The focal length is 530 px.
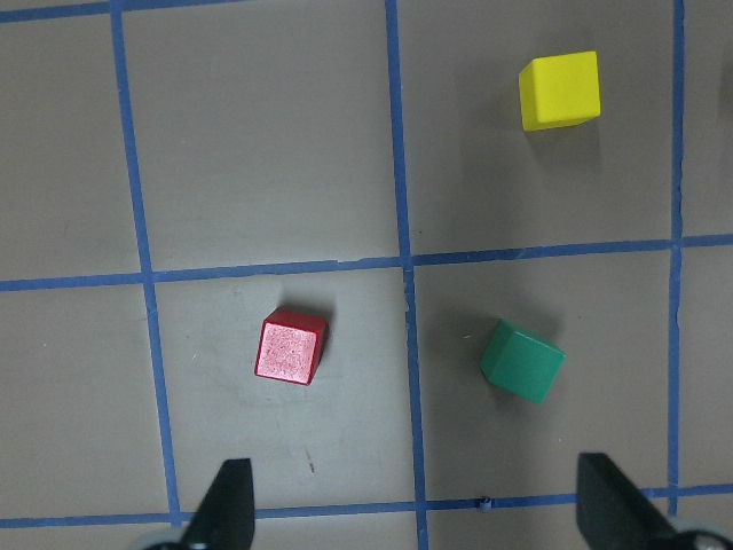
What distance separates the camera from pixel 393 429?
0.502 metres

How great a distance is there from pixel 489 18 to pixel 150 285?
38.2 cm

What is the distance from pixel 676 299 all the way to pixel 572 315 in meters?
0.095

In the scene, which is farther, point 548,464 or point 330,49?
point 548,464

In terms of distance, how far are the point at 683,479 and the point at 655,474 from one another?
27mm

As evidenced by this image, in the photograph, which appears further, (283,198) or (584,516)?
(283,198)

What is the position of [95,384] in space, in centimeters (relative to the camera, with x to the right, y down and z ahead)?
(-25.9, 10.1, 50.2)

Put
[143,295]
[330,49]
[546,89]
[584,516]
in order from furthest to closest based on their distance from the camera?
[143,295]
[330,49]
[546,89]
[584,516]

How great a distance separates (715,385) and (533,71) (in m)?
0.333

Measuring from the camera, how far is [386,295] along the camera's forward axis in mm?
486

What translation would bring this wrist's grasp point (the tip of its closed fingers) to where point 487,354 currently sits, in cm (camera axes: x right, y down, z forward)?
(9.3, 1.2, 31.4)

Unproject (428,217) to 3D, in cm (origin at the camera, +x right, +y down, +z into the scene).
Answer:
(5.3, -5.4, 47.6)

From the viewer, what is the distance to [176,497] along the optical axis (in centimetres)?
51.5

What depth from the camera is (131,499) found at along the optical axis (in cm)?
51.7

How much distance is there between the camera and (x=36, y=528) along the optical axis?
52.2 centimetres

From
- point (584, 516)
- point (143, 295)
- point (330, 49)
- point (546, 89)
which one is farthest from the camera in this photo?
point (143, 295)

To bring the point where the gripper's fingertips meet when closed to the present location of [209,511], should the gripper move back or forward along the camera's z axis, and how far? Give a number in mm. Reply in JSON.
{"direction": "back", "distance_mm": 43}

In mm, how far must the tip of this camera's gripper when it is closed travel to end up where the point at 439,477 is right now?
376

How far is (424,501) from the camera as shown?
51.0 cm

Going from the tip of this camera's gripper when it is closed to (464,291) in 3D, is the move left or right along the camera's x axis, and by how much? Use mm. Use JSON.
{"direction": "right", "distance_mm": 74}

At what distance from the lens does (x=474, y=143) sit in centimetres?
46.7

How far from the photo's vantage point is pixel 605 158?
466 mm

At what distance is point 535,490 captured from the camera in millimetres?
507

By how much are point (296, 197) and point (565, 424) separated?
32.6 centimetres

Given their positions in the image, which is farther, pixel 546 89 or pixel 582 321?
pixel 582 321

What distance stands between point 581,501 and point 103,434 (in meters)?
0.489

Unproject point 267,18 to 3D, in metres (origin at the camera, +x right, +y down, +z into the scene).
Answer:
(-0.088, -0.222, 0.457)
